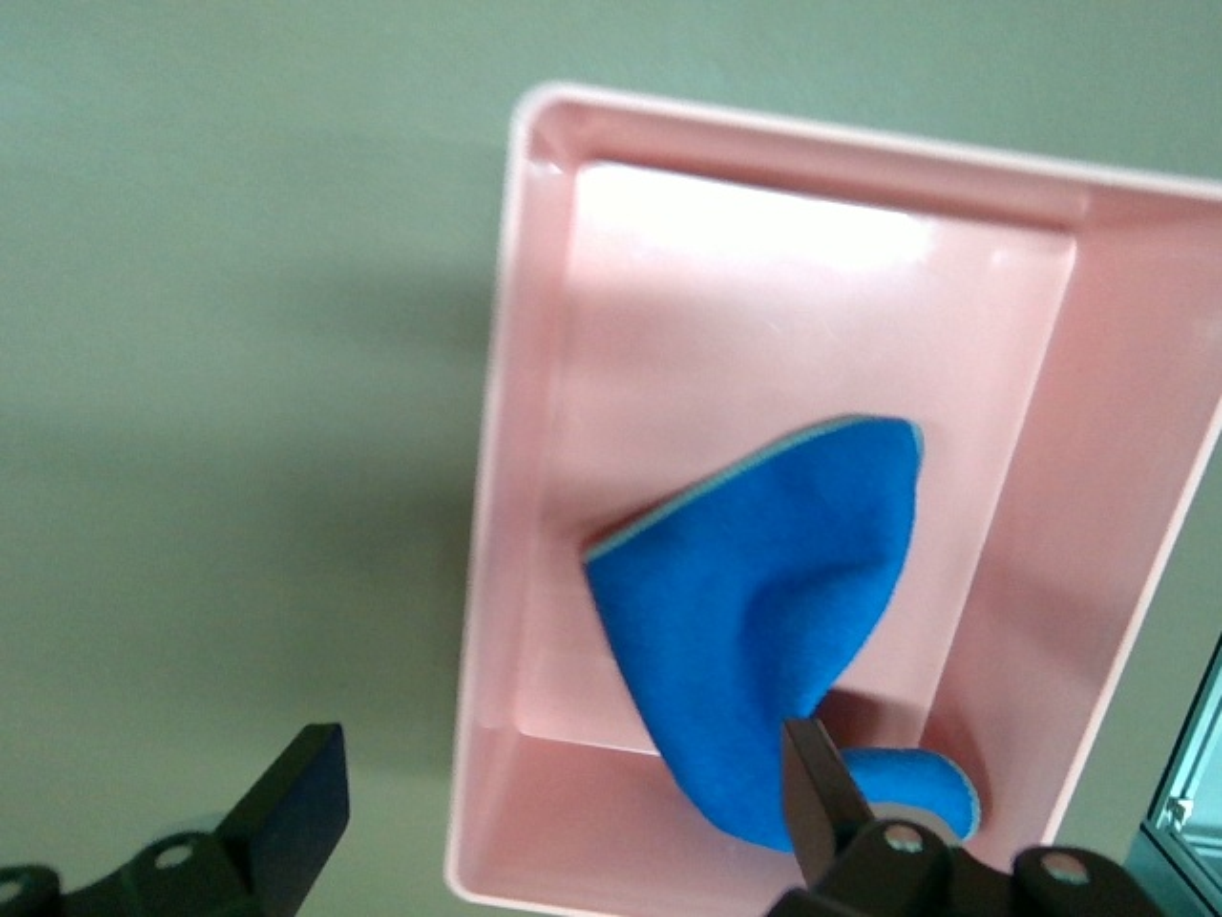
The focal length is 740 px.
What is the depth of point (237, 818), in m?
0.115
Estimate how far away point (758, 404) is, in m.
0.346
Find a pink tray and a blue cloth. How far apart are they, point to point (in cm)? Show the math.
Pink tray: at (728, 281), depth ≈ 32.9 cm
Blue cloth: at (739, 597), depth ≈ 35.7 cm
Difference in the image plane ≈ 14.6 cm
Depth difference = 35.7 − 32.9 = 2.8 cm
Distance = √(difference in the image plane² + depth difference²) = √(14.6² + 2.8²) = 14.9 cm
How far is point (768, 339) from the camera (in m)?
0.336
